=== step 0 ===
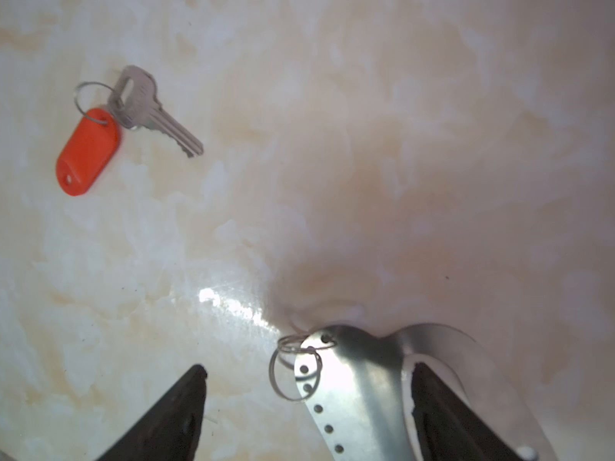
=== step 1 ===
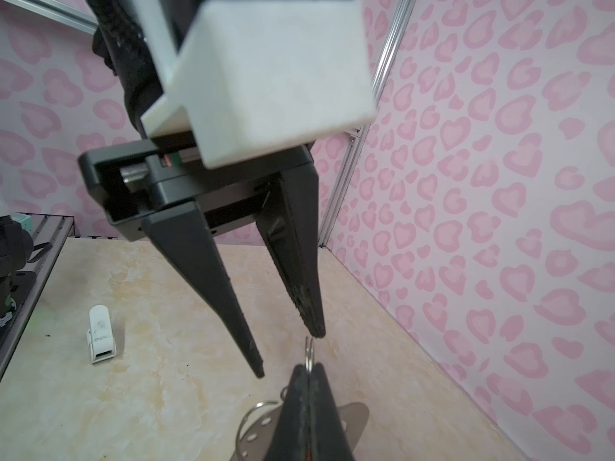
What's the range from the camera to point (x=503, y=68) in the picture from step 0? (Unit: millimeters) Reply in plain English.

About 90 mm.

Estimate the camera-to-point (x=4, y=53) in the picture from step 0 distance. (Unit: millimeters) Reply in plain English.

It's 138 mm away.

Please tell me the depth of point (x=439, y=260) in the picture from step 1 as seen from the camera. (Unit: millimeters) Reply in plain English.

Somewhere near 633 mm.

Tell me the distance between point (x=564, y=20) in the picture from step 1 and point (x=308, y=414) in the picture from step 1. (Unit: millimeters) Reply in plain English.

Around 744 mm.

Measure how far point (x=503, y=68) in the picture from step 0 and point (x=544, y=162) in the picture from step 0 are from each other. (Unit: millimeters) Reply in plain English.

I'd say 34 mm.

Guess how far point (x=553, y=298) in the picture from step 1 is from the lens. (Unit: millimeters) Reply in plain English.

Close to 459 mm.

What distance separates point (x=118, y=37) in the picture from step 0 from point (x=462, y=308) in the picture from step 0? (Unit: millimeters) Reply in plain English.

Straight line: 189 mm.

